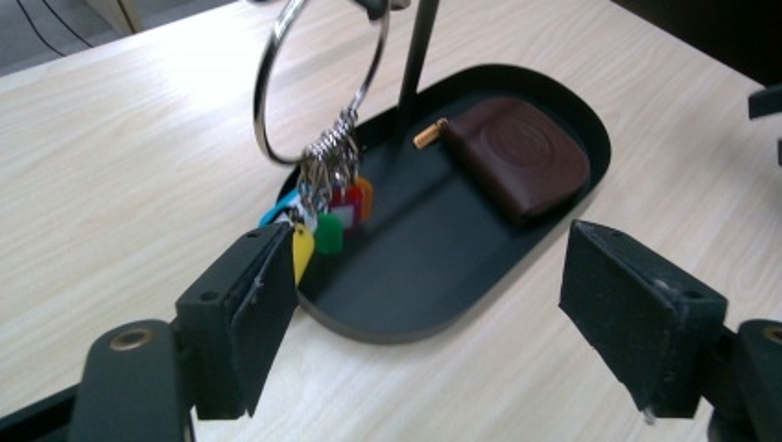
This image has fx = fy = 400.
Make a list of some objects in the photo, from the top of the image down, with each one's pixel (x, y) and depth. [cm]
- brown leather wallet: [528, 166], 30.4 cm
- colorful plastic key tag: [364, 185], 25.0 cm
- colorful plastic key tag: [345, 205], 24.7 cm
- colorful plastic key tag: [329, 234], 24.6 cm
- colorful plastic key tag: [303, 240], 22.5 cm
- black oval tray: [432, 245], 29.1 cm

